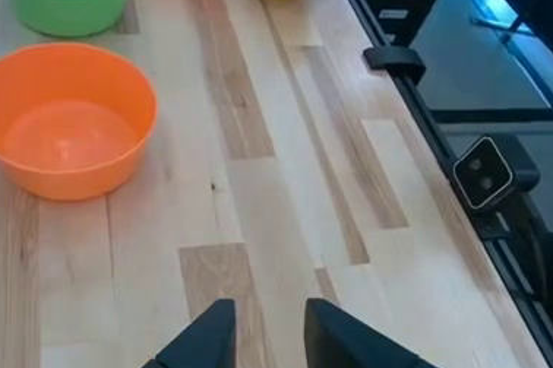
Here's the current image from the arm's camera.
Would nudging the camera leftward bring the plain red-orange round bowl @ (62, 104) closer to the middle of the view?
yes

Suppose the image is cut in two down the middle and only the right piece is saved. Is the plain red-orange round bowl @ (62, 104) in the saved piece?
no

